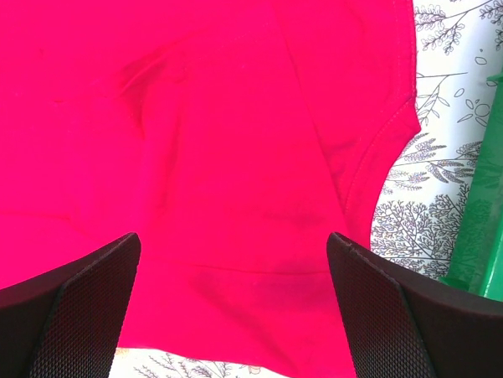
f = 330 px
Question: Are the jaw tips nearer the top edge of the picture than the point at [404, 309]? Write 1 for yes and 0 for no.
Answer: 1

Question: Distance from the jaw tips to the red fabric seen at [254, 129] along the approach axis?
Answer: About 9.9 cm

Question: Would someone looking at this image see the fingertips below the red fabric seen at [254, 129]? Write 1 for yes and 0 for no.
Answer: 1

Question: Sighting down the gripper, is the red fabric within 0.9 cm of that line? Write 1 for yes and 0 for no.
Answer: 0

